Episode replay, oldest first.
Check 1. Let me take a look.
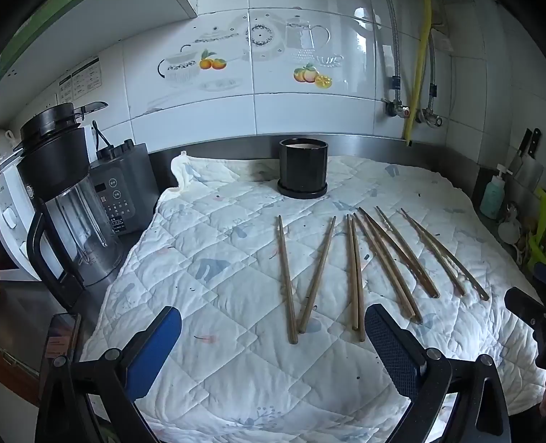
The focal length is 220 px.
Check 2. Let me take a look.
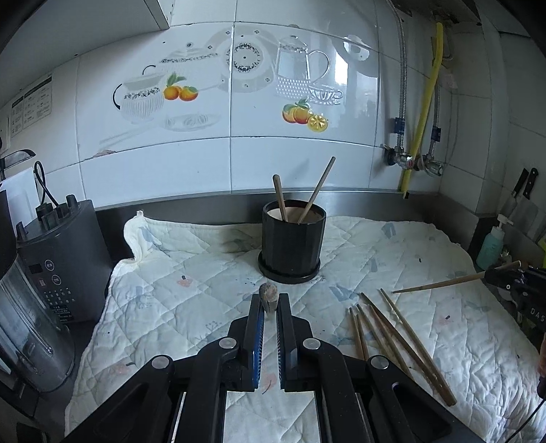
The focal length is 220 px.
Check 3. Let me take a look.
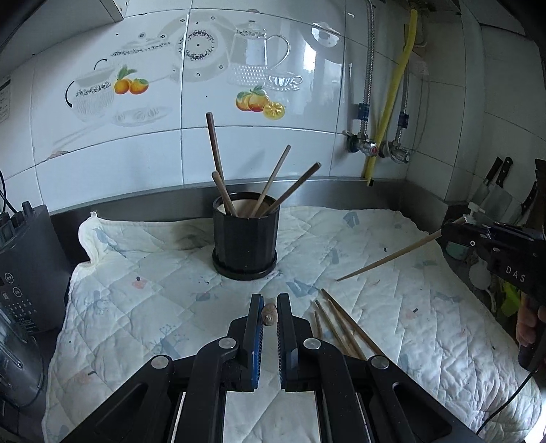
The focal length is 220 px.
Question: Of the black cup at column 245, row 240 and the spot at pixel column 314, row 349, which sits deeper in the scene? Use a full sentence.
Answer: Of the black cup at column 245, row 240 and the spot at pixel column 314, row 349, the one farther from the camera is the black cup at column 245, row 240.

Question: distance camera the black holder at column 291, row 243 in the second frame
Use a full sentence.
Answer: Along the camera's viewing axis, the black holder at column 291, row 243 in the second frame is 34 cm out.

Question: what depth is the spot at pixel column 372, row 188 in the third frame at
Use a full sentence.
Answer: The camera depth at the spot at pixel column 372, row 188 in the third frame is 56 cm.

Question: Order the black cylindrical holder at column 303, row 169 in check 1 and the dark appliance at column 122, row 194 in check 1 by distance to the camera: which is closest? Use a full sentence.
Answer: For the black cylindrical holder at column 303, row 169 in check 1 versus the dark appliance at column 122, row 194 in check 1, closer to the camera is the dark appliance.

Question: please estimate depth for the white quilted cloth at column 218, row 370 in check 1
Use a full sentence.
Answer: From where the picture was taken, the white quilted cloth at column 218, row 370 in check 1 is about 18 cm away.

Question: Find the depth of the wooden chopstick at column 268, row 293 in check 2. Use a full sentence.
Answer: The wooden chopstick at column 268, row 293 in check 2 is at a depth of 11 cm.

